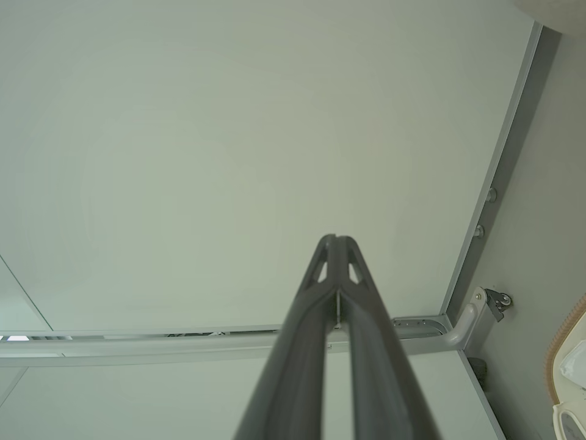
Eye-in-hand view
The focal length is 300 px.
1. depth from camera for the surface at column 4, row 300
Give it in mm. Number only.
806
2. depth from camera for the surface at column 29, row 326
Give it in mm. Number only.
860
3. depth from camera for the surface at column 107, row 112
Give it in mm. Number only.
579
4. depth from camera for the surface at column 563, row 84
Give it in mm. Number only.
495
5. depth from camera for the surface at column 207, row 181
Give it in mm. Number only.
657
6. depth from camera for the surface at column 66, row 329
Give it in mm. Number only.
899
